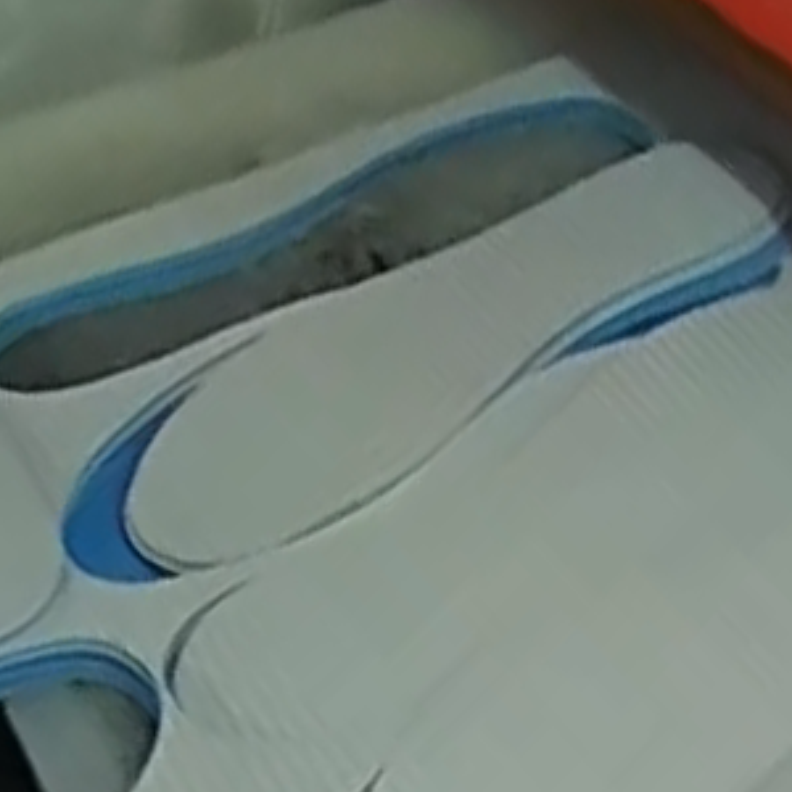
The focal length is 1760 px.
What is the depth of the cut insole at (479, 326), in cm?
58.8
